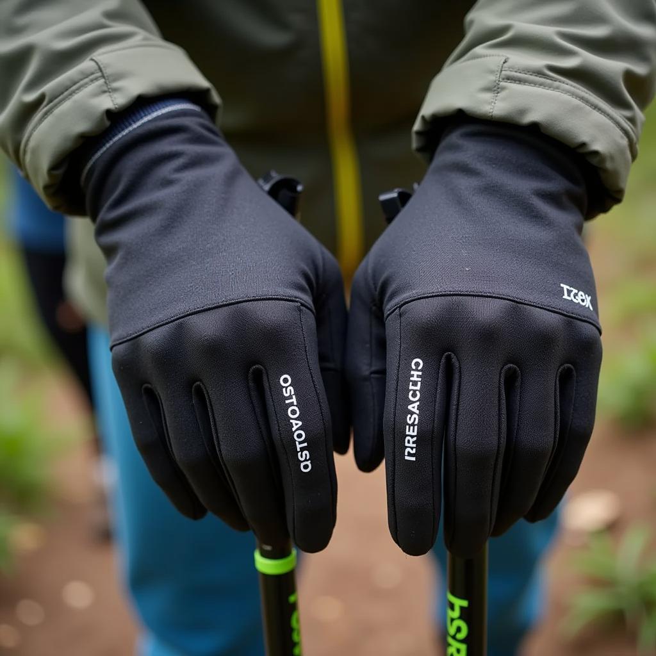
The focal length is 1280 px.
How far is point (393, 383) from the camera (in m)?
0.60
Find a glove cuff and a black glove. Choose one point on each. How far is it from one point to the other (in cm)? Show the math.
Glove cuff: pixel (532, 152), depth ≈ 63.8 cm
Black glove: pixel (221, 330), depth ≈ 59.8 cm
Offset across the image ≈ 17.6 cm
Depth offset = 63.8 - 59.8 = 4.0 cm
Total distance = √(offset across the image² + depth offset²) = √(17.6² + 4.0²) = 18.0 cm
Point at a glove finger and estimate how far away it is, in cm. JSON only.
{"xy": [415, 426], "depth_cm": 59.7}
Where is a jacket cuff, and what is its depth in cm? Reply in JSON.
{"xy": [530, 108], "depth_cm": 62.5}
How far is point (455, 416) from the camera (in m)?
0.60
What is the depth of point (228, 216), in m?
0.64
